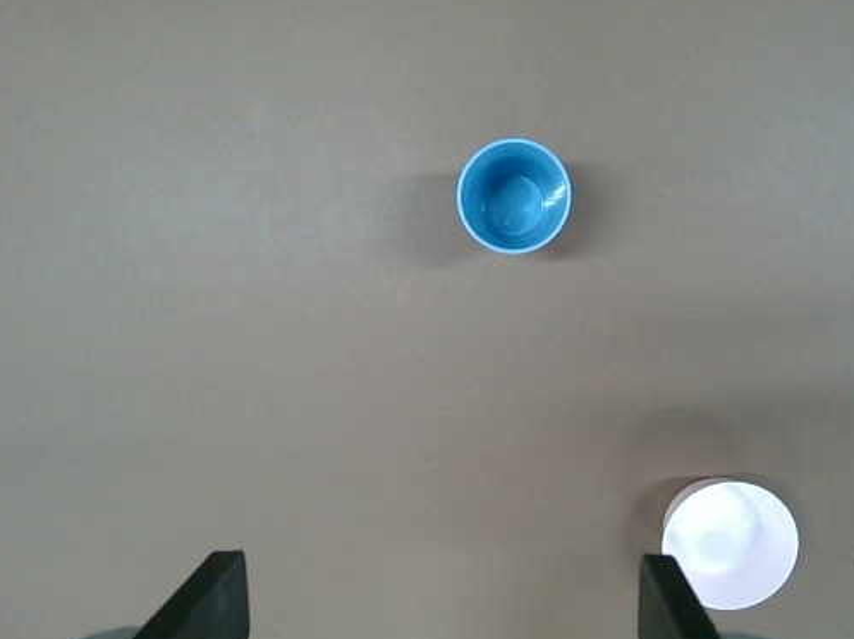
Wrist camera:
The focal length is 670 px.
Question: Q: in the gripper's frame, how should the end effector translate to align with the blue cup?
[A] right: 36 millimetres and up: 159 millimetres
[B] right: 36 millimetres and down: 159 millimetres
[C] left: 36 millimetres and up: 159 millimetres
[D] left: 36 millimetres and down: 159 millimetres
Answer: [A]

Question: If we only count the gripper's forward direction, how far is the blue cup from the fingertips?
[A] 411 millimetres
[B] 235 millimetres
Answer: [A]

